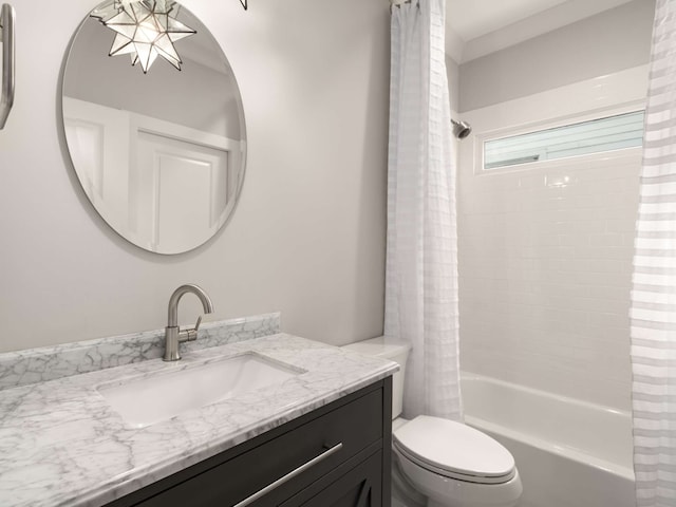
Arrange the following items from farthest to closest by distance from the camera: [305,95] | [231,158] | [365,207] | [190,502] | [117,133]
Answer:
[365,207], [305,95], [231,158], [117,133], [190,502]

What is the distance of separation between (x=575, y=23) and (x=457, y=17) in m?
0.69

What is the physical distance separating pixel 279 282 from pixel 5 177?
2.74 ft

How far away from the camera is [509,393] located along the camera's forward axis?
2336mm

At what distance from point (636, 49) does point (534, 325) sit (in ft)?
5.42

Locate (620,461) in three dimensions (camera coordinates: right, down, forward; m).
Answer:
(1.49, 1.09, 1.90)

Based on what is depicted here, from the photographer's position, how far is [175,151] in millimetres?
1123

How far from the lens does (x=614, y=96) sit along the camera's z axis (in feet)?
6.65

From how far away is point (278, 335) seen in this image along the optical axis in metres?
1.34

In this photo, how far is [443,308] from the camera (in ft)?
5.52

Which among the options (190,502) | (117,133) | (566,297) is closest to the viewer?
(190,502)

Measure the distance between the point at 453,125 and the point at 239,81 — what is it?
1.74m

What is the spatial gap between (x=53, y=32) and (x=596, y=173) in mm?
2496

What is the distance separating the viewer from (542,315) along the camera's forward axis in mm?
2266

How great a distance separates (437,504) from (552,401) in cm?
117

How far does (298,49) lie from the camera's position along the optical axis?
1.46 metres

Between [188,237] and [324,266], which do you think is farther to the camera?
[324,266]

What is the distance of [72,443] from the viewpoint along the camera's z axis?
58 cm

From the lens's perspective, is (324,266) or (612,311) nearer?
(324,266)

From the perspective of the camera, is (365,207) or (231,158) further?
(365,207)

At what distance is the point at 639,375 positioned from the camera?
1.30 m

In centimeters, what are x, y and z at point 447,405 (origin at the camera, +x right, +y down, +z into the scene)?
(51, 70, 167)

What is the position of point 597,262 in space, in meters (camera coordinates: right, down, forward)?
(1.49, 0.05, 2.07)
